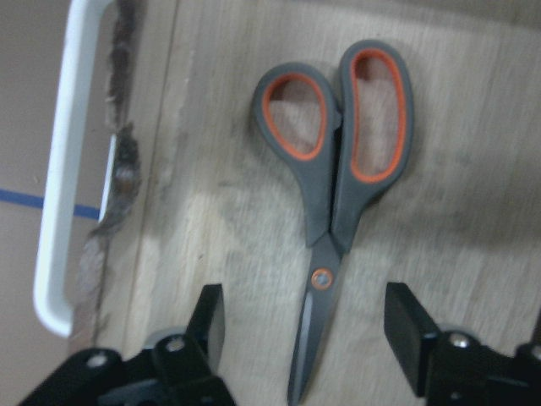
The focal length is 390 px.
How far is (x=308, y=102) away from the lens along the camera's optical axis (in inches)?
7.90

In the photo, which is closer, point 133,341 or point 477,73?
point 133,341

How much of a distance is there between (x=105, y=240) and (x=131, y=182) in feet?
0.08

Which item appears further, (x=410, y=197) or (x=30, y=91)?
(x=30, y=91)

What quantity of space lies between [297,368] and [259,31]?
17.8cm

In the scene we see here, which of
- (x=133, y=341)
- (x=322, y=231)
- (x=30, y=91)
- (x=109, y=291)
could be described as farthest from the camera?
(x=30, y=91)

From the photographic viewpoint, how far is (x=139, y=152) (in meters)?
0.15

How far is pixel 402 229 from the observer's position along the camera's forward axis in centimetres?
20.7

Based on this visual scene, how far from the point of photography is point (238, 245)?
211mm

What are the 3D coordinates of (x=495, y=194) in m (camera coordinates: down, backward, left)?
(-0.004, -0.204, -0.116)

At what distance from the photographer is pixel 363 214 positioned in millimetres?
205

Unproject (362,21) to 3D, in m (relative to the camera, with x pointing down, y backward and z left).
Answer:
(-0.094, -0.203, -0.046)

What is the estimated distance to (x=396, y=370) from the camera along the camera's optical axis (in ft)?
0.70

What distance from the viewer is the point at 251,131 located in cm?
20.6

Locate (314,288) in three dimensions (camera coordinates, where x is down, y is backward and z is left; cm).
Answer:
(4.5, -20.3, -2.1)

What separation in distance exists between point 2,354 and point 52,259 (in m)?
0.23

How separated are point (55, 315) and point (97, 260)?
6.3 centimetres

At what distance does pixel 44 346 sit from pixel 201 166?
24.6 cm

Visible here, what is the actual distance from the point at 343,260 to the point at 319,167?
5.2 cm

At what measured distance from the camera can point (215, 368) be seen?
0.12 m

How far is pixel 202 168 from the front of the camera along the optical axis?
20.5 centimetres

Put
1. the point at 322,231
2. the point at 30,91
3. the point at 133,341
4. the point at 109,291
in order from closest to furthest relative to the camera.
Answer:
1. the point at 109,291
2. the point at 133,341
3. the point at 322,231
4. the point at 30,91

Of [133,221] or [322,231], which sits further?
[322,231]
